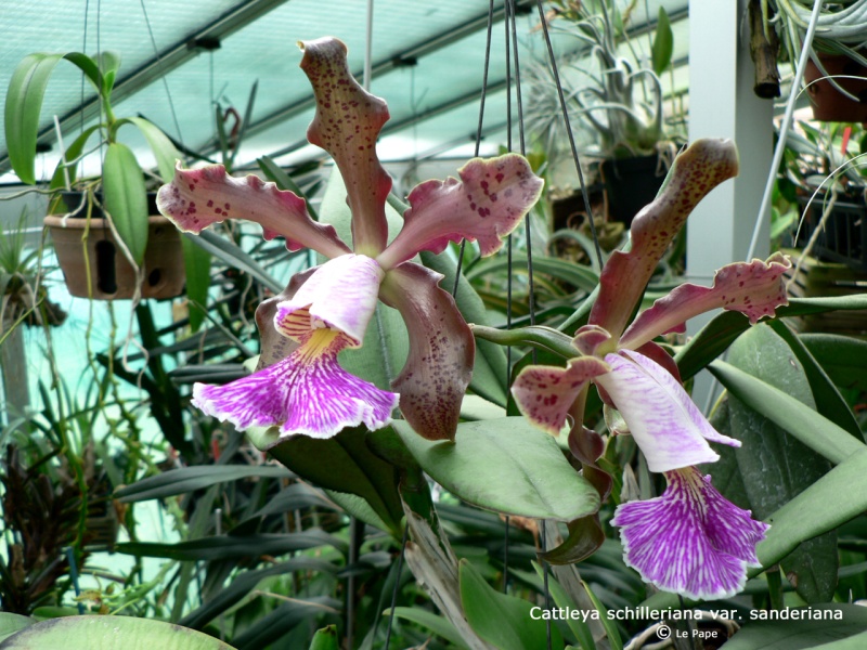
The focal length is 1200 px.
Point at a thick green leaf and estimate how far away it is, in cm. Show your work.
Pixel: (780, 456)
Edge pixels: (752, 328), (813, 601)
Size in pixels = sqrt((813 - 752)**2 + (601 - 328)**2) = 280 px
True size ~ 8.7 cm
Distance = focal length * true size / size in pixels = 1200 * 8.7 / 280 = 37.3 cm
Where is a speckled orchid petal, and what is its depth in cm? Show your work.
Pixel: (350, 139)
Edge pixels: (322, 39), (380, 251)
Size in pixels = sqrt((380 - 322)**2 + (251 - 39)**2) = 220 px
True size ~ 5.7 cm
Distance = focal length * true size / size in pixels = 1200 * 5.7 / 220 = 31.1 cm
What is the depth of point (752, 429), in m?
0.38
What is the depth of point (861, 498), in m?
0.29
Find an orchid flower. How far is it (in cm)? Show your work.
Pixel: (658, 397)
Edge pixels: (668, 588), (674, 163)
Size in pixels = sqrt((674 - 668)**2 + (588 - 163)**2) = 425 px
True size ~ 10.0 cm
Distance = focal length * true size / size in pixels = 1200 * 10.0 / 425 = 28.2 cm
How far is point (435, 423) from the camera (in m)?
0.30
